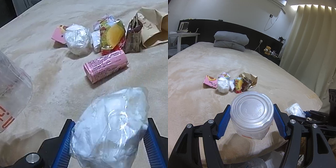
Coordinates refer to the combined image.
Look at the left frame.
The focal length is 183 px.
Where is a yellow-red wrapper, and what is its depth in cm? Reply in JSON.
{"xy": [112, 35], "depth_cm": 32.6}
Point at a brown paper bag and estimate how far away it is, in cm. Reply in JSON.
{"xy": [156, 26], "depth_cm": 33.5}
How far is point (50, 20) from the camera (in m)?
0.549
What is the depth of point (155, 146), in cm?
8.6
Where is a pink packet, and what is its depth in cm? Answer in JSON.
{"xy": [105, 65], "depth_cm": 26.8}
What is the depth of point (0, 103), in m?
0.146
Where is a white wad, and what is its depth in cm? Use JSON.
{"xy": [77, 38], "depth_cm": 33.5}
